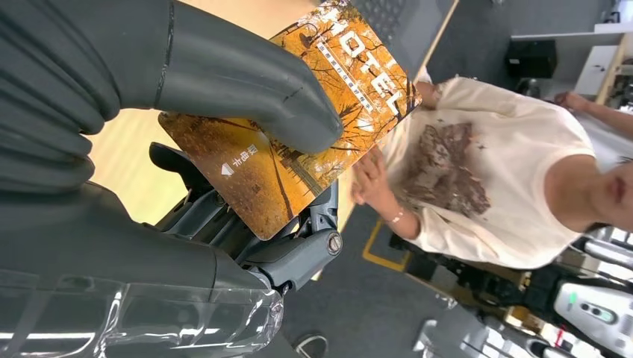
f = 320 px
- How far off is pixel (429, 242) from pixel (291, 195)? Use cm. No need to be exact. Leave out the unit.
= 79
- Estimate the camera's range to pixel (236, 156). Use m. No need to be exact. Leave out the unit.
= 0.12
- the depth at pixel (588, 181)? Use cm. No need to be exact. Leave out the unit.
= 68
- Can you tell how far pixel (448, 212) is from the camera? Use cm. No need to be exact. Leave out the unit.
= 84
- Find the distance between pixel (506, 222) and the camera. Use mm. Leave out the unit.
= 780
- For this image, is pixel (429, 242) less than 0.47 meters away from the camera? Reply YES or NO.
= NO
